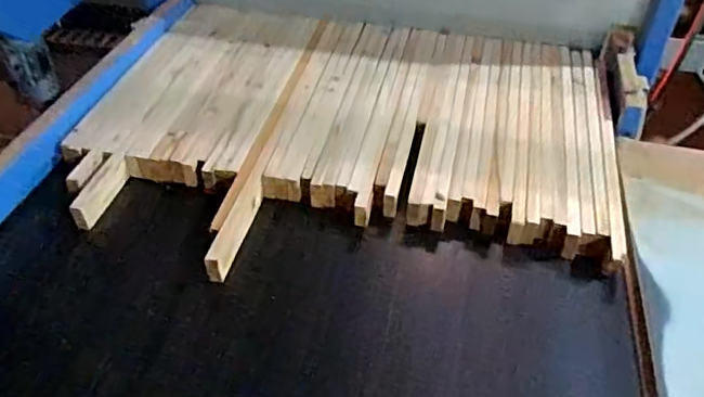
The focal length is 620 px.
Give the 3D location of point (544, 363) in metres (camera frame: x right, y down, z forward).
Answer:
(0.215, 0.184, 0.694)

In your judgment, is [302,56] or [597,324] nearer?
[597,324]

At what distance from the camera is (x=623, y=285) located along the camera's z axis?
745 mm

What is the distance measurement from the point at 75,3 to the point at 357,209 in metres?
1.678

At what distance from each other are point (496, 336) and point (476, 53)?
1.879ft

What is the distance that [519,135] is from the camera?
0.925 meters

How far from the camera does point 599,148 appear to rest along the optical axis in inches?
35.66

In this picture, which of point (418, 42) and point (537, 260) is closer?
point (537, 260)

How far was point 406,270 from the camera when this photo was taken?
2.539 ft

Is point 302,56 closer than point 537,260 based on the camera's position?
No

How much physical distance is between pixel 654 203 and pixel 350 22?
0.635 metres

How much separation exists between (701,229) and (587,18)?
0.468 m

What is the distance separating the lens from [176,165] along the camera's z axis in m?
0.861

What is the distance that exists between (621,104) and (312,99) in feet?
1.577

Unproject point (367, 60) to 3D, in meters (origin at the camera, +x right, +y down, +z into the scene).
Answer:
(0.027, -0.241, 1.087)

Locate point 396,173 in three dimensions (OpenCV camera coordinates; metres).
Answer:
(0.061, -0.035, 0.850)

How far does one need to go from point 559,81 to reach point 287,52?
46.6cm

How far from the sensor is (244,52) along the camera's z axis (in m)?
1.096

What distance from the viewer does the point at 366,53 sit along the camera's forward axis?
1105mm

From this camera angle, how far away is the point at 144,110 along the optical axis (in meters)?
0.940

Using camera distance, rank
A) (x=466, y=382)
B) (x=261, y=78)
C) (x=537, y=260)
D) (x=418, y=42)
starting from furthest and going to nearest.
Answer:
(x=418, y=42) > (x=261, y=78) > (x=537, y=260) > (x=466, y=382)

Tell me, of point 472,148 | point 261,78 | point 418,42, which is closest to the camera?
point 472,148

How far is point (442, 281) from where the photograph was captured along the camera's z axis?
2.529ft
